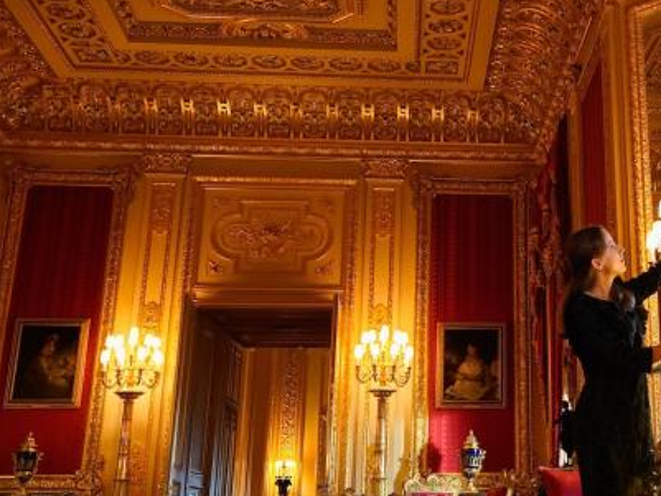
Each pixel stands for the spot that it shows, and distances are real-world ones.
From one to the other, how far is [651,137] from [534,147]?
2.73m

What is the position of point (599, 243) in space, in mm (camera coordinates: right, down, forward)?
(859, -12, 3176)

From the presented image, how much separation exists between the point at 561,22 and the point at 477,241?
110 inches

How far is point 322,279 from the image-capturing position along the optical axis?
410 inches

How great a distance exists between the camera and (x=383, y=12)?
901 cm

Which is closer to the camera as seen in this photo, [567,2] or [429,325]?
[567,2]

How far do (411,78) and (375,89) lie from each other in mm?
458

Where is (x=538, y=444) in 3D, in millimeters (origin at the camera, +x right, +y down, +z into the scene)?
(1975, 1850, 9643)

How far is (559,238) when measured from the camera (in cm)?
886

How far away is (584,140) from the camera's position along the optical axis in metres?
8.05

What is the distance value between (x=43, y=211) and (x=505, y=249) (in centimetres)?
469

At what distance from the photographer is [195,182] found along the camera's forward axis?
35.4 ft

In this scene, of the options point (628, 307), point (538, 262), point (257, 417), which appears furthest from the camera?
point (257, 417)

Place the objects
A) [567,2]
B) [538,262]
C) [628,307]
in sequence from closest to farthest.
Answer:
[628,307] < [567,2] < [538,262]

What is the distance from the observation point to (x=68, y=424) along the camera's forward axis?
1019cm

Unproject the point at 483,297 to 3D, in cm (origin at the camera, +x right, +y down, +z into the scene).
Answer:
(156, 50, 1023)

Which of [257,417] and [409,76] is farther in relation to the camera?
[257,417]

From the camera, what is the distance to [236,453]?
14.4m

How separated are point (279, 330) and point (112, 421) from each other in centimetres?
229

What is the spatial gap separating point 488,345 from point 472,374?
1.09ft

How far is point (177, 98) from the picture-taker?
35.0 feet

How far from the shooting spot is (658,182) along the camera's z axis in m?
7.54

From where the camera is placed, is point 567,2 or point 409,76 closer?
point 567,2
